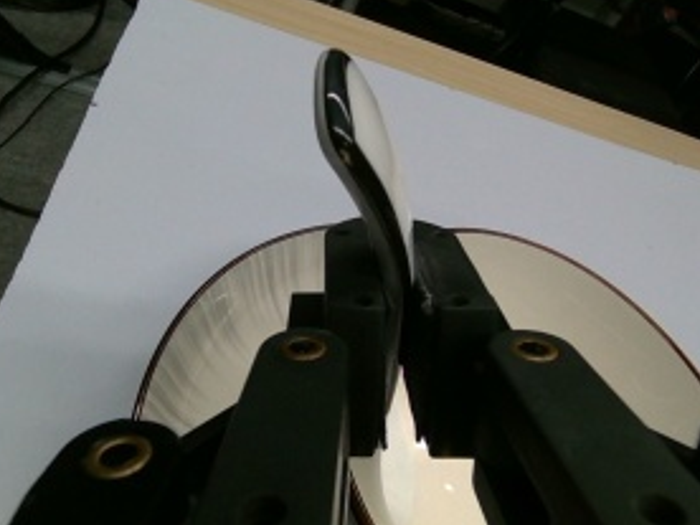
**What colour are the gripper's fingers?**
Black

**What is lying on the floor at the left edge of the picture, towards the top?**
Dark cables are lying on the floor there.

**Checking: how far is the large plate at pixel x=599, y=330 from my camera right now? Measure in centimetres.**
About 16.2 cm.

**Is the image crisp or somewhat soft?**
Somewhat soft and grainy

